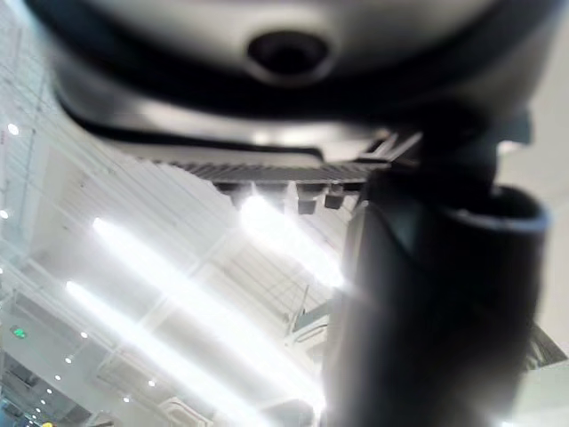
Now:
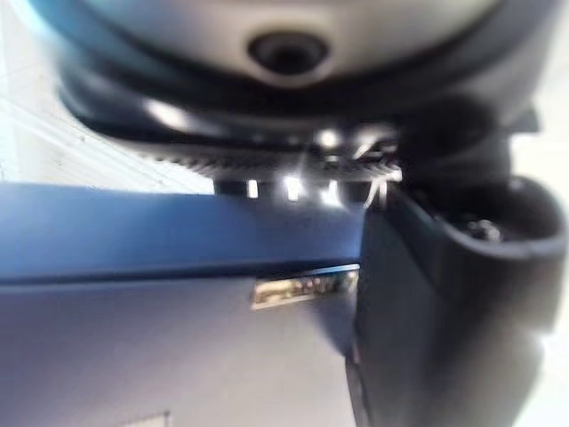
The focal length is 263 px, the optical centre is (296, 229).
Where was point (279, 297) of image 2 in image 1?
out of view
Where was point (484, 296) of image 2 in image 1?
on the gripper
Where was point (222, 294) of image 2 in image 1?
out of view
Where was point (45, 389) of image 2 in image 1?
out of view
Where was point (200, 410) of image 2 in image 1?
out of view
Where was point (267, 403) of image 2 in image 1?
out of view
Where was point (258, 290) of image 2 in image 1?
out of view
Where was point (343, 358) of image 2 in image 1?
out of view
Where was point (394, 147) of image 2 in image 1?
on the gripper
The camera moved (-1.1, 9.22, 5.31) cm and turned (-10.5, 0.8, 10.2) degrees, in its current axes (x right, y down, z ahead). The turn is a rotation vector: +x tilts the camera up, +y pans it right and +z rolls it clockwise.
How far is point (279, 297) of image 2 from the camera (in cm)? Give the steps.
In image 1: out of view, so can't triangulate
Depth by eye ≈ 7.6 cm
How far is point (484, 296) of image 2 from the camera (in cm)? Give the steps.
In image 1: it moves with the camera, so can't triangulate
Depth by eye ≈ 4.5 cm
